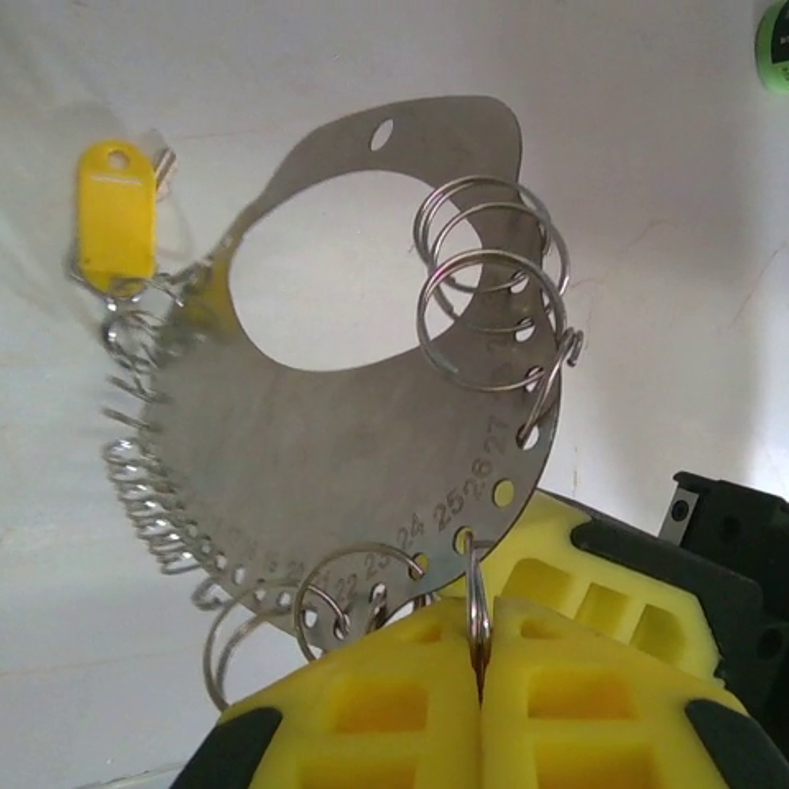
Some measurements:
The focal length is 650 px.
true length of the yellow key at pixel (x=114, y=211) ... 4.3 cm.
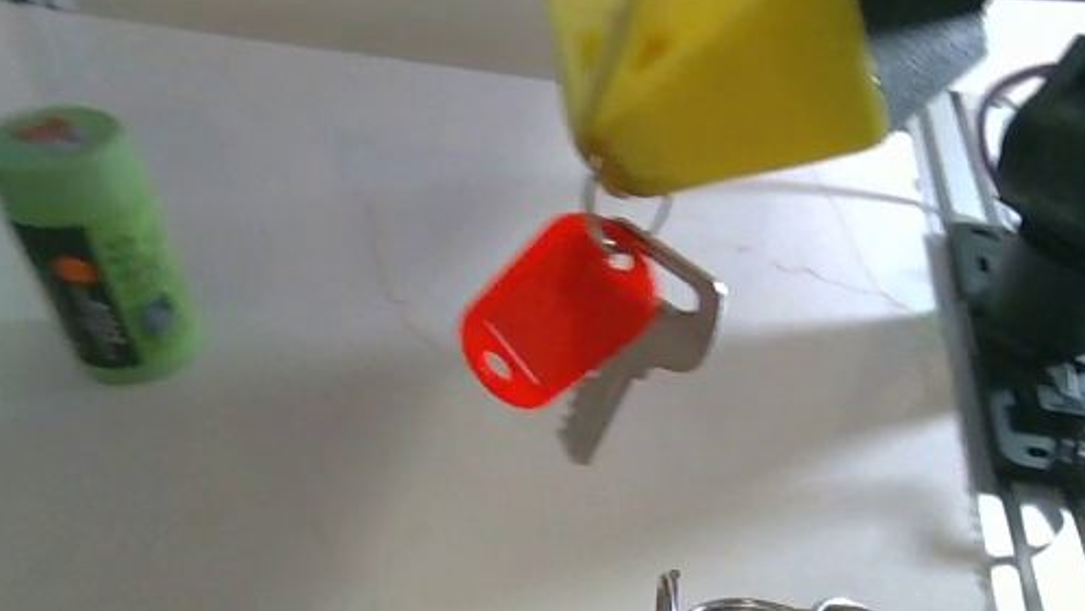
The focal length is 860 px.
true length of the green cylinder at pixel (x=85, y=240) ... 11.6 cm.
